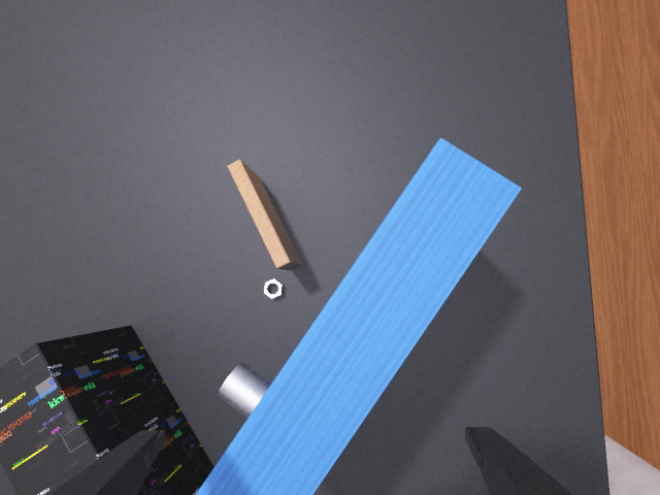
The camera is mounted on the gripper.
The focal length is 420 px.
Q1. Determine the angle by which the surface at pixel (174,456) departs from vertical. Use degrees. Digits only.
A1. 0

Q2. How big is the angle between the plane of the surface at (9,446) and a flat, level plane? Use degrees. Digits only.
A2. 0

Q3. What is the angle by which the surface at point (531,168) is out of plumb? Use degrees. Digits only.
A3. 90

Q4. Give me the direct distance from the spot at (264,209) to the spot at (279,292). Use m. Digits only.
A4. 0.07

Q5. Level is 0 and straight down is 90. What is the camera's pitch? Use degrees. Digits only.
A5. 83

